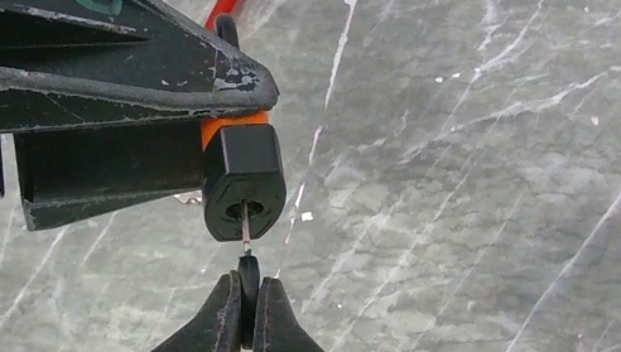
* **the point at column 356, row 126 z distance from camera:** 36.4 cm
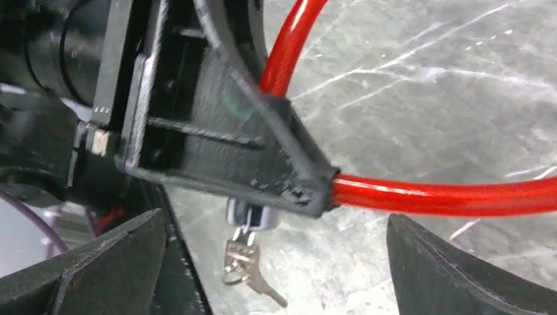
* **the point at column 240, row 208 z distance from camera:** 19.0 cm
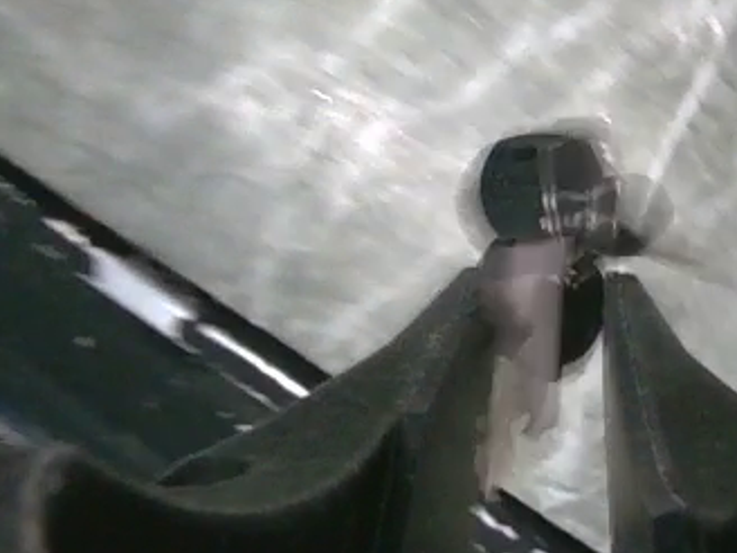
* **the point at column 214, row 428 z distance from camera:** 28.7 cm
